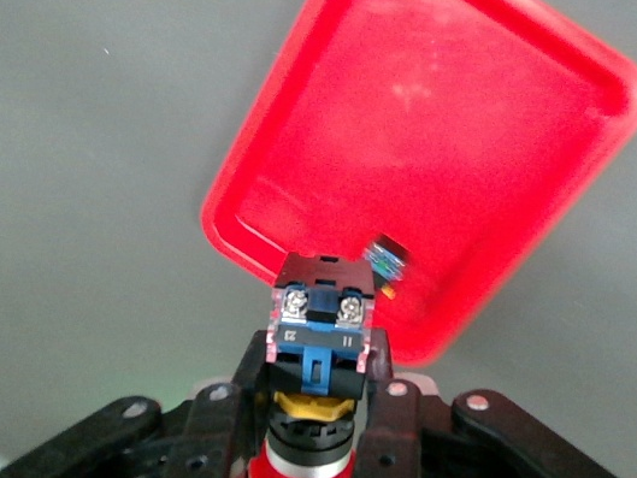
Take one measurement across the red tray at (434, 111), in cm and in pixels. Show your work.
Real span ~ 27.0 cm
Edges: (276, 61), (545, 232)
Apparent span = sqrt((545 - 276)**2 + (232 - 61)**2) = 319 px
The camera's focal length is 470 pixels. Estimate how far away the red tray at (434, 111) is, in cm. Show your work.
Distance from the camera = focal length * real span / apparent span = 470 * 27.0 / 319 = 39.8 cm
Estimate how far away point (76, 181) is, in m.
0.500
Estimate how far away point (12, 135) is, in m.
0.497
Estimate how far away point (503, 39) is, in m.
0.373
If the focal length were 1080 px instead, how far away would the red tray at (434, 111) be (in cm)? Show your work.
Distance from the camera = focal length * real span / apparent span = 1080 * 27.0 / 319 = 91.4 cm
